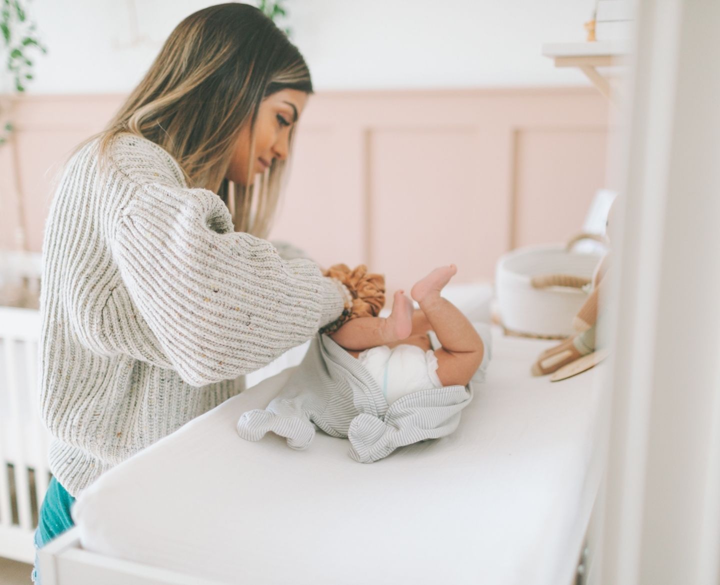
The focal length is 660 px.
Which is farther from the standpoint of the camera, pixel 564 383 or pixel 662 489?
pixel 564 383

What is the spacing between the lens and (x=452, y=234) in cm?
254

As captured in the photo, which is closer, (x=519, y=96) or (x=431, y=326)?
(x=431, y=326)

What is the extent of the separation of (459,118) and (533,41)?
0.36m

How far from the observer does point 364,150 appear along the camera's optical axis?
2.60 meters

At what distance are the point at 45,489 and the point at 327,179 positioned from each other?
1.66 m

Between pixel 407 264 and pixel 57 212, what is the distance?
2005 millimetres

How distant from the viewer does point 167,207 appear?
60 centimetres

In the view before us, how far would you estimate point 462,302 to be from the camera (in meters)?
1.14

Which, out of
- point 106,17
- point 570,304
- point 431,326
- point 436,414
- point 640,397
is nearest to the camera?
point 640,397

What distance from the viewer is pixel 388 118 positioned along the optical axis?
2.54 m

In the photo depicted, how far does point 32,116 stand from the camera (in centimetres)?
298

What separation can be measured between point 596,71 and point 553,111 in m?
1.31

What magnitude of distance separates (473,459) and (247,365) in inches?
9.4

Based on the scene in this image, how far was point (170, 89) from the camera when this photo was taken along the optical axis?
2.74 feet

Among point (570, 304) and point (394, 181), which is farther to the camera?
point (394, 181)

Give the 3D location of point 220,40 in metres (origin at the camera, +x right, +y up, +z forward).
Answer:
(-0.17, 0.32, 0.82)

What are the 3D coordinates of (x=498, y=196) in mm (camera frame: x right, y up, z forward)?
(512, 353, 2428)

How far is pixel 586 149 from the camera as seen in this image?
2295 mm

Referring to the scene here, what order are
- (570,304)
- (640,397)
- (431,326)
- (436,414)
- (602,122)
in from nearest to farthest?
(640,397)
(436,414)
(431,326)
(570,304)
(602,122)

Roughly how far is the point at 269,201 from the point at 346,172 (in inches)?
61.4

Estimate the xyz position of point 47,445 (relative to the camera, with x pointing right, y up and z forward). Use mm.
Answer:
(-642, -315, 1351)

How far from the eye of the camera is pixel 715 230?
361mm
